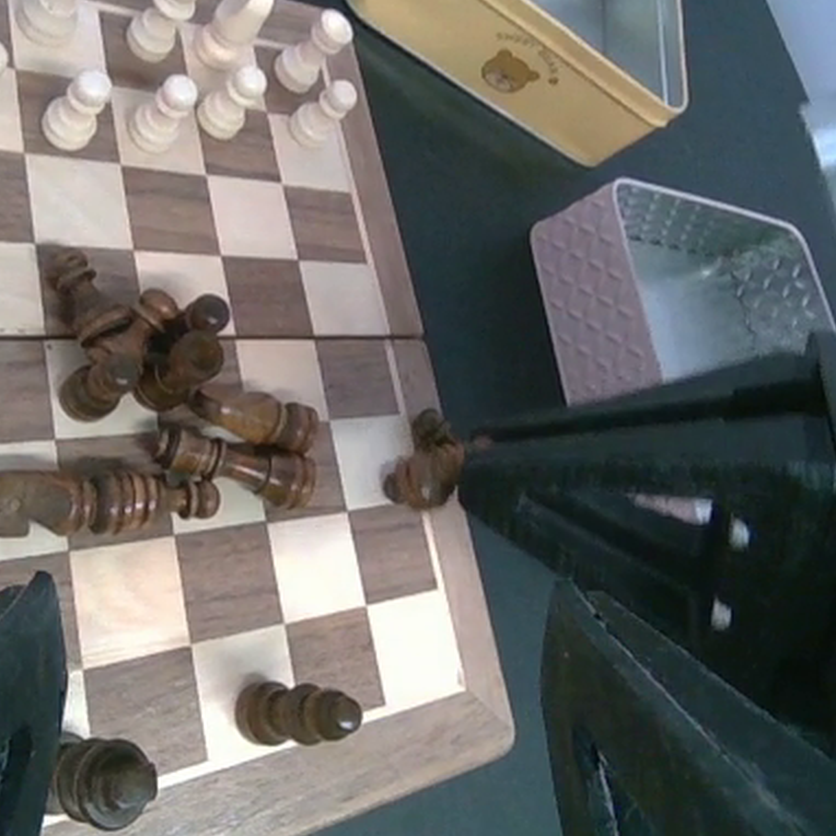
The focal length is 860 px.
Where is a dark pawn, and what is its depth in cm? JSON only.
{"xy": [276, 714], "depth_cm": 22.3}
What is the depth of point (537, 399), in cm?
38.4
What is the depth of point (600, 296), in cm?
38.1
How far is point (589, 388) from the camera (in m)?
0.382
